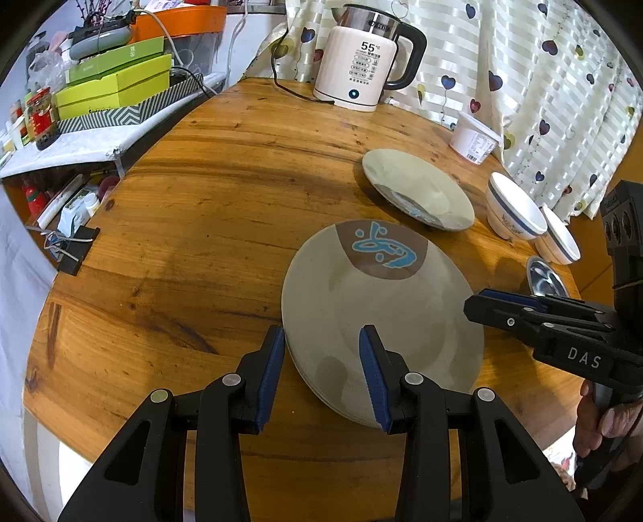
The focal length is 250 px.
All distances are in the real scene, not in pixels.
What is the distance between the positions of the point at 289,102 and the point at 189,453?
50.5cm

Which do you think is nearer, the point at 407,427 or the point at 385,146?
the point at 407,427

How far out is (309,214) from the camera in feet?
0.700

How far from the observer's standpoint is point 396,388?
2.91 inches

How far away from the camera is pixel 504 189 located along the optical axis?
0.274 meters

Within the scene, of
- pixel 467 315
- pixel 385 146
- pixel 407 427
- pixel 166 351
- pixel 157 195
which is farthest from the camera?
pixel 385 146

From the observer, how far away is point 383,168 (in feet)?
0.878

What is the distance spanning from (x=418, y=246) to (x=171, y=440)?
197 millimetres

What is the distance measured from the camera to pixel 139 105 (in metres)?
0.246

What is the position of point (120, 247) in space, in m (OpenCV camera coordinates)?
(-0.163, -0.018, 0.153)

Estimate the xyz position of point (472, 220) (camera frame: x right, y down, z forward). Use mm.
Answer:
(176, -56, 242)

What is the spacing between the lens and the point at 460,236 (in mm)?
251

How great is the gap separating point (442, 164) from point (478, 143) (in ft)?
0.473

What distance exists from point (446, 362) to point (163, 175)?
0.990 ft

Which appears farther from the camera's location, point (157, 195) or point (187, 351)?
point (157, 195)

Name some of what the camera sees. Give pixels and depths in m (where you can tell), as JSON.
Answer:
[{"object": "wooden counter", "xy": [201, 241], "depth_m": 0.174}, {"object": "kettle", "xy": [370, 56]}]

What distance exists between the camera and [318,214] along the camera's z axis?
0.216 metres

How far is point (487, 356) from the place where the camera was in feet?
0.553
